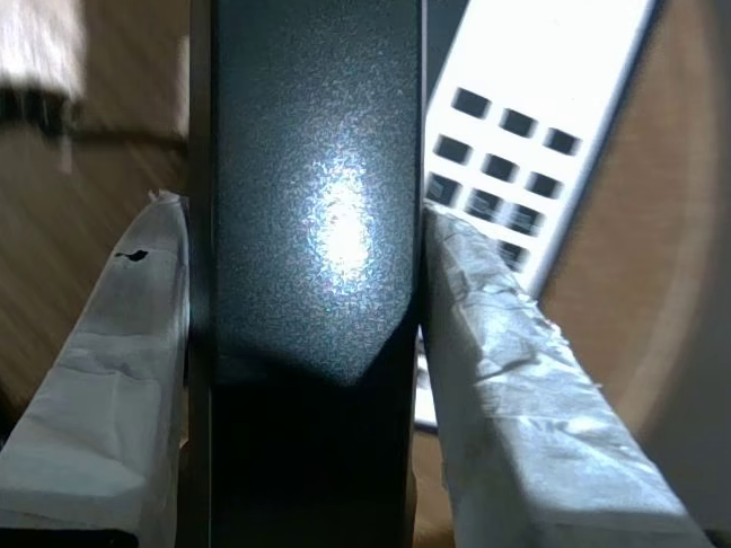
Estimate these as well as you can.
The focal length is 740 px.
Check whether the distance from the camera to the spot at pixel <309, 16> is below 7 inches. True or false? true
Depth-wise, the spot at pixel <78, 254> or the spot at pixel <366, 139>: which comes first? the spot at pixel <366, 139>
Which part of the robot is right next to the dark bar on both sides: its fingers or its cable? fingers
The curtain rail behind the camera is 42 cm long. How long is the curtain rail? 42 cm
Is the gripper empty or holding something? holding something
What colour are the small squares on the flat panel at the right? black
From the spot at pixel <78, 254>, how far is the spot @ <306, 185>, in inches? 7.9 inches
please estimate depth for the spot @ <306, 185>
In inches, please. 3.6 inches
